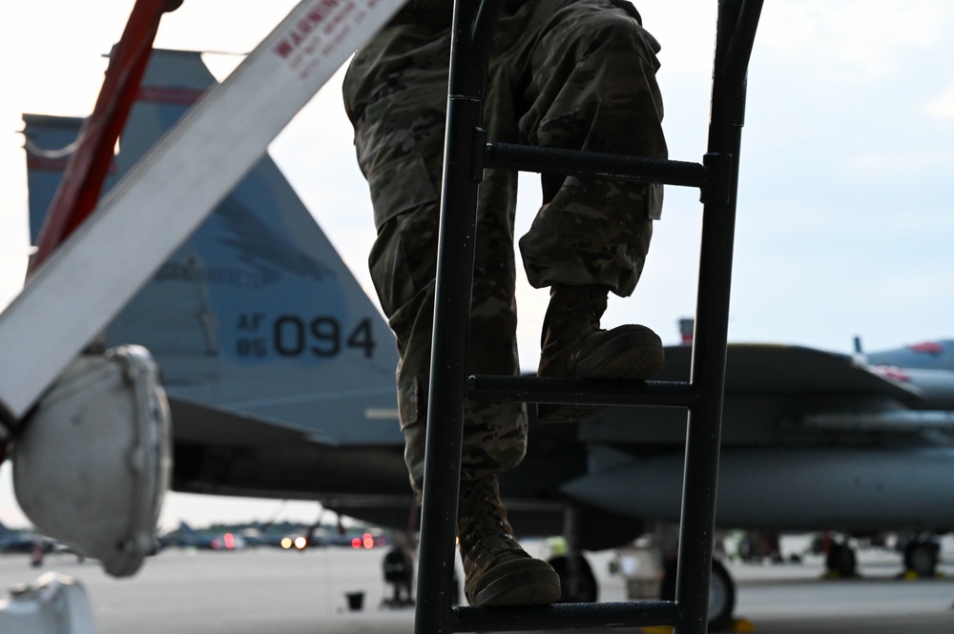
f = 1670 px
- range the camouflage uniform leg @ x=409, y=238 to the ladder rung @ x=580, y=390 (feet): 1.5
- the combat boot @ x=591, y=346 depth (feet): 9.0
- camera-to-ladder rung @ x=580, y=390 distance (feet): 8.7
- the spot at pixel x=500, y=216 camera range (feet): 9.6
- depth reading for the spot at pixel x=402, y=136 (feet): 9.7
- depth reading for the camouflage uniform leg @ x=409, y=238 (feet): 9.6
